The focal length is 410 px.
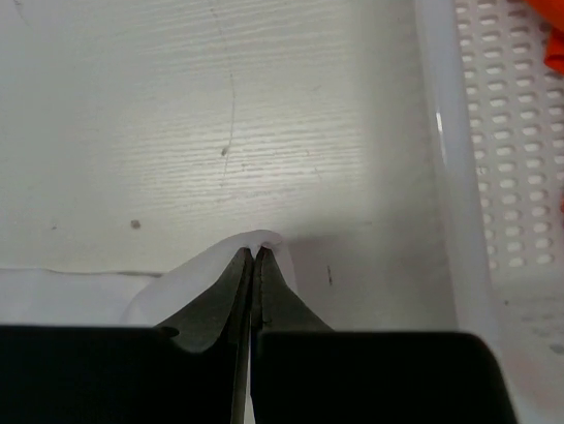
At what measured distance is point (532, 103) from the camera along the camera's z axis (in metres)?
0.23

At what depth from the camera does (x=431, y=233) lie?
24.6 centimetres

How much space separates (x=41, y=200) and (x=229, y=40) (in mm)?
159

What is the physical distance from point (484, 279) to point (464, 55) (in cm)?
15.2

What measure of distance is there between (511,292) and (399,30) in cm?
17.0

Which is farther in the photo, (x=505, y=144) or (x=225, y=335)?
(x=505, y=144)

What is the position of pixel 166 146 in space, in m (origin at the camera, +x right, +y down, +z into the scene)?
(-0.073, -0.041, 0.254)

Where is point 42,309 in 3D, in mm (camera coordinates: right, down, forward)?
(-158, 65, 262)

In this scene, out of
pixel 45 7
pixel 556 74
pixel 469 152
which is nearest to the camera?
pixel 469 152

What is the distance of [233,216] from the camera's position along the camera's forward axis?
0.25 metres

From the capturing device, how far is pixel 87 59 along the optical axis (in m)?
0.26

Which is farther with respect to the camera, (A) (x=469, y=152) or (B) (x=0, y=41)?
(B) (x=0, y=41)

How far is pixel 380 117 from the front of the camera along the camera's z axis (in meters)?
0.24

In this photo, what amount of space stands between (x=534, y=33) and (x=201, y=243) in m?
0.23

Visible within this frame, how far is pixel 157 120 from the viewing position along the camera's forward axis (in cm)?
25.3

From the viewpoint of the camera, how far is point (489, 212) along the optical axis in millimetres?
239

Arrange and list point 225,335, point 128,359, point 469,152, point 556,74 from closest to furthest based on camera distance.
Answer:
point 128,359 < point 225,335 < point 469,152 < point 556,74

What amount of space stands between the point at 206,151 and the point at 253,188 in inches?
1.49

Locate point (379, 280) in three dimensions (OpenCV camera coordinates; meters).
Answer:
(0.060, 0.042, 0.249)

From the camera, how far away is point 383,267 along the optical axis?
24.8 centimetres

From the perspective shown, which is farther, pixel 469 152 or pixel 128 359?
pixel 469 152

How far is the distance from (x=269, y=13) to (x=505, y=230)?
7.58 inches

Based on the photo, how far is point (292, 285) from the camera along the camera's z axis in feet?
0.82
